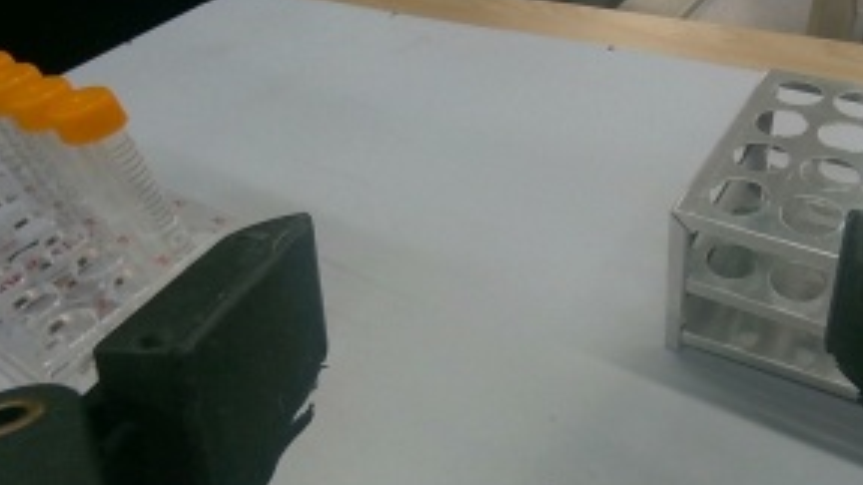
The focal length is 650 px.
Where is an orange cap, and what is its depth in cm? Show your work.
Position in the image: (88, 112)
Opposite edges: (58, 128), (114, 100)
Apparent size = √((114 - 58)² + (128 - 100)²) = 63 px
Real size ≈ 1.9 cm
Distance = focal length · real size / apparent size = 650 · 1.9 / 63 = 19.6 cm
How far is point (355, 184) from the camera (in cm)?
37.1
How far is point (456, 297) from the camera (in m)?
0.30
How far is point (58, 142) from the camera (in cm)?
21.9
